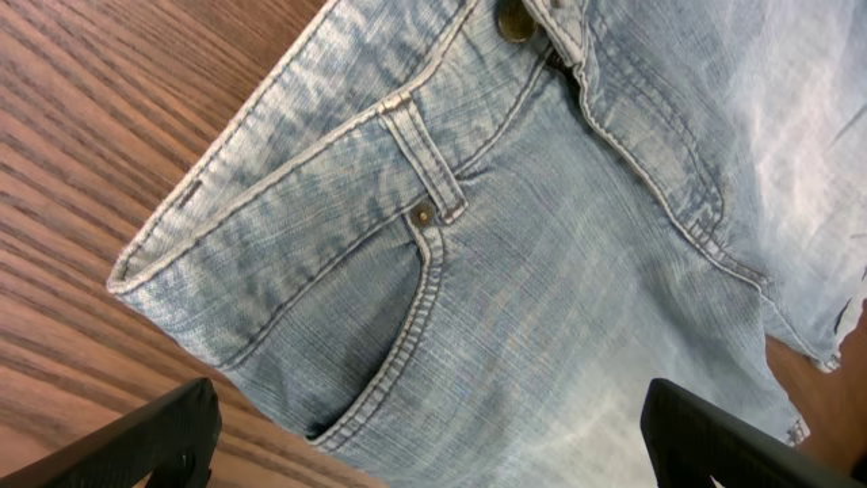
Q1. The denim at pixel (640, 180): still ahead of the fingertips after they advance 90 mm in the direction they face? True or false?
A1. True

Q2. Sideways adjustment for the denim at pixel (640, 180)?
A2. 107 mm to the right

